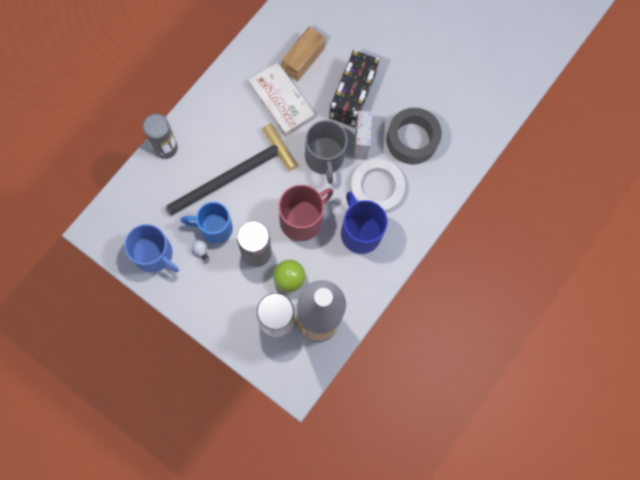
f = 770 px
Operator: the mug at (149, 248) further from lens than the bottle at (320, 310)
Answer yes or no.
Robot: Yes.
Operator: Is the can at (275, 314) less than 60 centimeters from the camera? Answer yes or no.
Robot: No.
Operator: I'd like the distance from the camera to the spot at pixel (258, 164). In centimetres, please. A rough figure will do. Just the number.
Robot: 166
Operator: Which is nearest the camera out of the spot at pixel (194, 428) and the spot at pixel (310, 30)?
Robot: spot at pixel (310, 30)
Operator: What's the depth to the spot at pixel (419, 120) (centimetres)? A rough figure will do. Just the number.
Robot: 169
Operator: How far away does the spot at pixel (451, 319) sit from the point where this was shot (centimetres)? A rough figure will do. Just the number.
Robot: 238
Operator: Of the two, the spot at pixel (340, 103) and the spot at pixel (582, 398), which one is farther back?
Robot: spot at pixel (582, 398)
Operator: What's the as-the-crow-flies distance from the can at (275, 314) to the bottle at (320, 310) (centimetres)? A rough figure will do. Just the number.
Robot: 19
